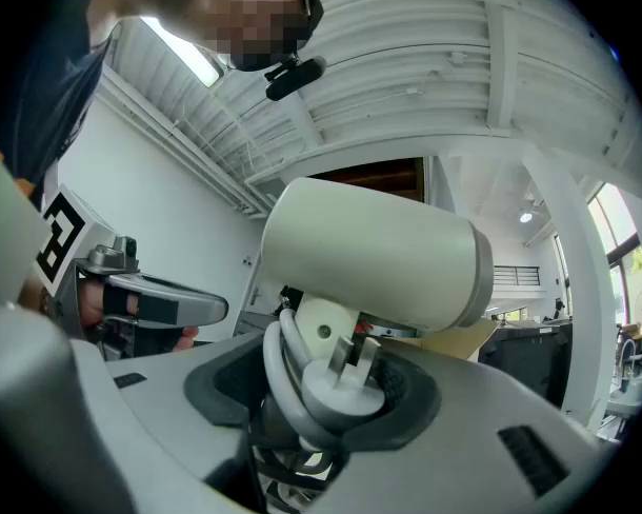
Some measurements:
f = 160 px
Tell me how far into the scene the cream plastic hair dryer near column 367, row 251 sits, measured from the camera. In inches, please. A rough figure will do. 3 inches, roughly.
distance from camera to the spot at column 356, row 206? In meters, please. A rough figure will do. About 0.07 meters.
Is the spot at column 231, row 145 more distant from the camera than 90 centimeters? yes
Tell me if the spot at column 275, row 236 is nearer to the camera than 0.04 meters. no
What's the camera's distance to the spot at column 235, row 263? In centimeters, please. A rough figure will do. Close to 243 centimeters.
